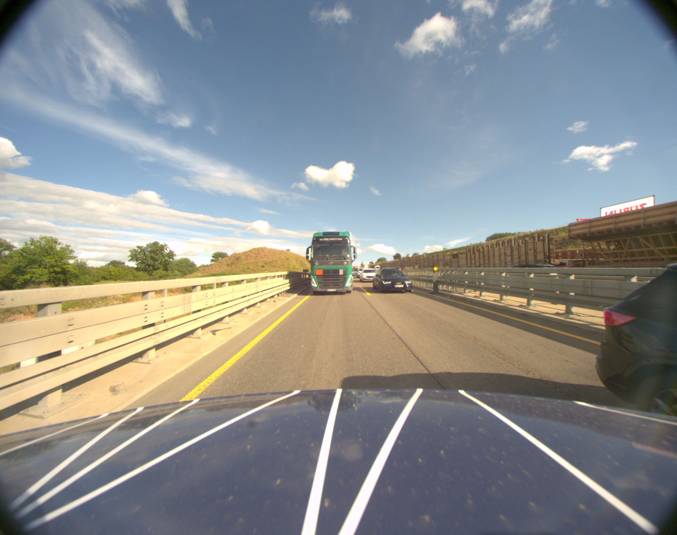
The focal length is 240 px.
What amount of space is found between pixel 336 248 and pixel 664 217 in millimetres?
22571

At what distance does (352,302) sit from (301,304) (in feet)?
7.80

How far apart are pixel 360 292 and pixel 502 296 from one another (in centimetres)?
837

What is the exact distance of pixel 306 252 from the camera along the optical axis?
543 inches

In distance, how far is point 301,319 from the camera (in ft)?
25.6

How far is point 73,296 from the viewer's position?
36825mm

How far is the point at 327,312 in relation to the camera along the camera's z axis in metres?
9.05

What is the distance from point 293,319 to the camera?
7.94 meters

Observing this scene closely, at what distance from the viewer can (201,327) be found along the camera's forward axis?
5093 millimetres

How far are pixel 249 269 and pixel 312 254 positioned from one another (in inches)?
2858

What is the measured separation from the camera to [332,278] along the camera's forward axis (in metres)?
13.4

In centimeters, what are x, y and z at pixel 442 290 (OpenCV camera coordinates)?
(625, 122, 1446)

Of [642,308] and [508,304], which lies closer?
[642,308]

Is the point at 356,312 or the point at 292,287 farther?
the point at 292,287

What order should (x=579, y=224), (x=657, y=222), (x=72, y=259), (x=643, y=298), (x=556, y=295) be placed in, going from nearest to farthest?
1. (x=643, y=298)
2. (x=556, y=295)
3. (x=657, y=222)
4. (x=579, y=224)
5. (x=72, y=259)

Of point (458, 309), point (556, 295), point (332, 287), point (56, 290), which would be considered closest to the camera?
point (556, 295)

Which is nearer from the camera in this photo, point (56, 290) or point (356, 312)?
point (356, 312)

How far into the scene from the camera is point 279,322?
294 inches

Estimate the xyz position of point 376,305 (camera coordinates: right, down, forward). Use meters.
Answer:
(1.56, 1.51, 10.08)

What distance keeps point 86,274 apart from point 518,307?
109636mm

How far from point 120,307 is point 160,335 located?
0.74m

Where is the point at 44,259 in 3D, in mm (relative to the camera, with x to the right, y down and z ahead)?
(-82412, -2850, 66275)

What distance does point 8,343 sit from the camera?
220cm
